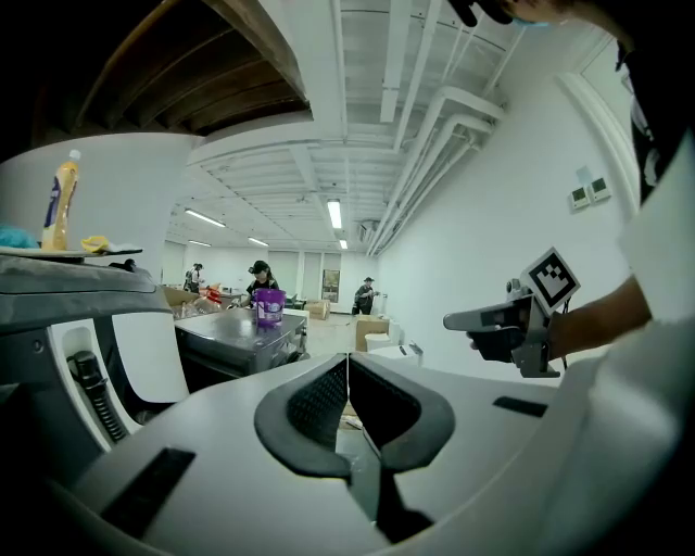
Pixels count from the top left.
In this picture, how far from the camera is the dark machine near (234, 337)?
53.5 centimeters
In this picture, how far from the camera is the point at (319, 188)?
242.9 centimeters
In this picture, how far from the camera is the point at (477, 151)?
98.7 centimeters
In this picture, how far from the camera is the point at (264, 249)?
505.2 centimeters
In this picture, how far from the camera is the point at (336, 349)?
310.7 centimeters
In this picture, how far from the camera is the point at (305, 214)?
370.6 centimeters
